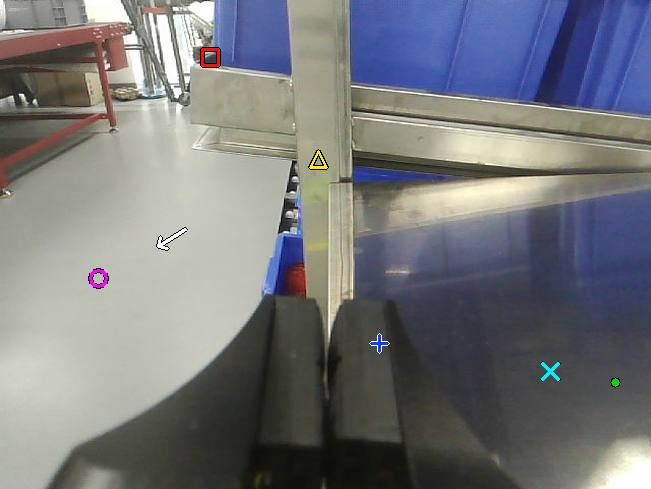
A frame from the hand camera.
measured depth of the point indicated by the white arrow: 2.001 m
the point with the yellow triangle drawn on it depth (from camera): 0.579 m
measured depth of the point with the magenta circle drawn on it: 1.785 m
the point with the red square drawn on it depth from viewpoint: 0.662 m
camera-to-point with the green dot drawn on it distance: 0.292 m
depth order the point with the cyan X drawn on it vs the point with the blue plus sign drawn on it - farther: the point with the cyan X drawn on it
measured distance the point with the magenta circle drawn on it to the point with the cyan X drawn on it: 1.744 m
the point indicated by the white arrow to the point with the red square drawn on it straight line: 1.457 m
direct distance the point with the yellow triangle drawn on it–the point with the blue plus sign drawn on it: 0.494 m
